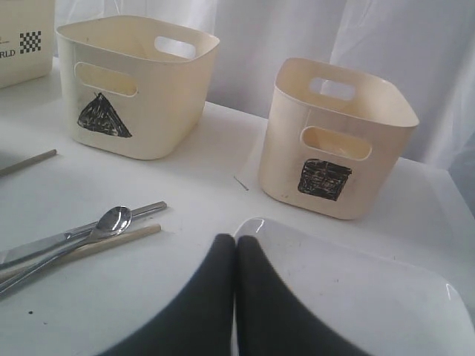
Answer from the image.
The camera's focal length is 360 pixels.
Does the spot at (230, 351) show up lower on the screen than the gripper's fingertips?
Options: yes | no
yes
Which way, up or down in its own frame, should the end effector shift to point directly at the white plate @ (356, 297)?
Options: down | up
down
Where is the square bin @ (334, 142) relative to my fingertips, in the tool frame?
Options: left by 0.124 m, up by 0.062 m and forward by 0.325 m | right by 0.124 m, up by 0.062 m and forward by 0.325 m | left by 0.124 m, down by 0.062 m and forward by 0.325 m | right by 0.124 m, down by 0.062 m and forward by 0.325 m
right by 0.124 m, down by 0.062 m and forward by 0.325 m
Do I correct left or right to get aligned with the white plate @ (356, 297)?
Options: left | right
right
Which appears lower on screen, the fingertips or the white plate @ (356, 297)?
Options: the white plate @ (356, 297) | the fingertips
the white plate @ (356, 297)
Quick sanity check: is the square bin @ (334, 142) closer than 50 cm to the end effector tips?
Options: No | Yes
Yes
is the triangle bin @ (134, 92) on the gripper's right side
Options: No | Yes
No
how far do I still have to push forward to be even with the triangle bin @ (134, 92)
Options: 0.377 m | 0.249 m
0.377 m
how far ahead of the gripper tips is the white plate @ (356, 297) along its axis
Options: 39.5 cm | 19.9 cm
19.9 cm
